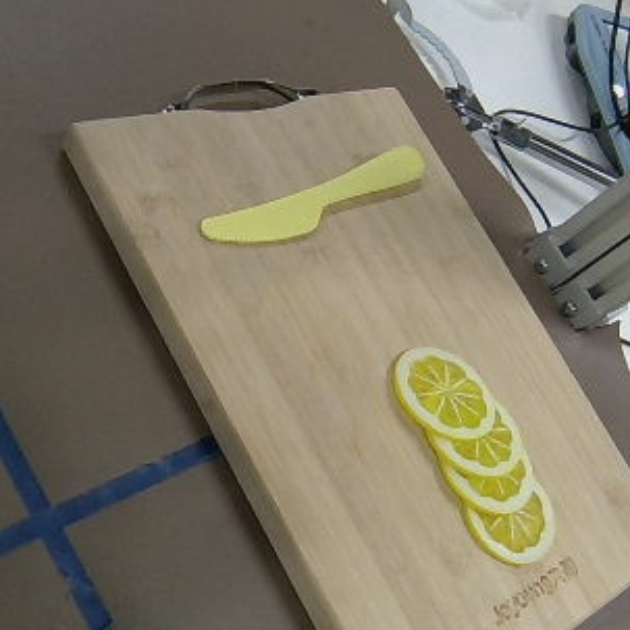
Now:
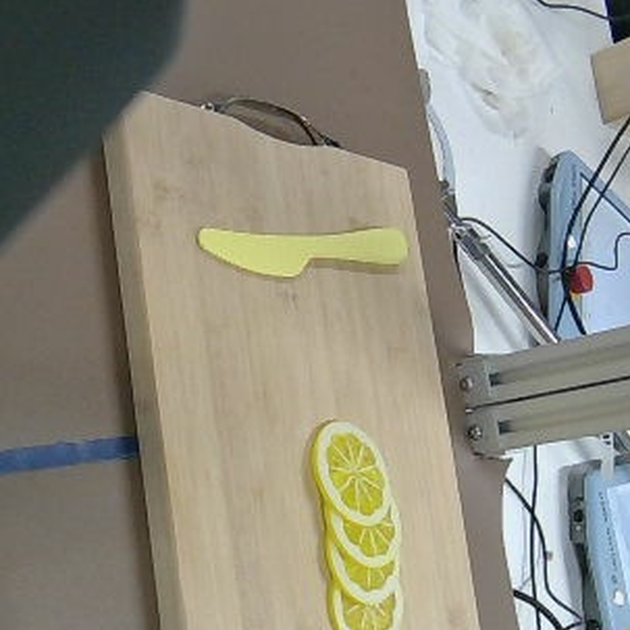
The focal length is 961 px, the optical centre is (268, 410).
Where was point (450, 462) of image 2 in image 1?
[551, 347]
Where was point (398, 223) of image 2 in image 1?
[405, 140]
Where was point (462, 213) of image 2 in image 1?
[490, 109]
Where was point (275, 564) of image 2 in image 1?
[395, 506]
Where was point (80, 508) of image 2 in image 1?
[180, 520]
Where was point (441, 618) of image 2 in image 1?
[600, 502]
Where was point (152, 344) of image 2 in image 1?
[192, 344]
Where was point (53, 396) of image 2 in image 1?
[116, 426]
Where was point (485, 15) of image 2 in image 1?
out of view
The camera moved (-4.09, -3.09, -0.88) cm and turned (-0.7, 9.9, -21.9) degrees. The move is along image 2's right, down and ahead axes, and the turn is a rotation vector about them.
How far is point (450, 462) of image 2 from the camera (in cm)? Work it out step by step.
In image 1: (551, 347)
Lens distortion: small
Corrected for the turn = (551, 347) rotated by (0.7, -9.9, 21.9) degrees = (387, 413)
Disparity in x = 387 - 450 = -63 px
Pixels from centre = 387 - 268 = 119 px
Depth = (focal length × move right - pixels from centre × move ahead) / disparity = (961 × (-4.09) - 119 × (-0.88)) / (-63) = (-3930.49 - (-104.72)) / (-63) = -3825.77 / (-63) = 60.7 cm
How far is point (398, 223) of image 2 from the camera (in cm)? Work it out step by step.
In image 1: (405, 140)
Lens distortion: small
Corrected for the turn = (405, 140) rotated by (0.7, -9.9, 21.9) degrees = (334, 171)
Disparity in x = 334 - 398 = -64 px
Pixels from centre = 334 - 268 = 66 px
Depth = (focal length × move right - pixels from centre × move ahead) / disparity = (961 × (-4.09) - 66 × (-0.88)) / (-64) = (-3930.49 - (-58.08)) / (-64) = -3872.41 / (-64) = 60.5 cm
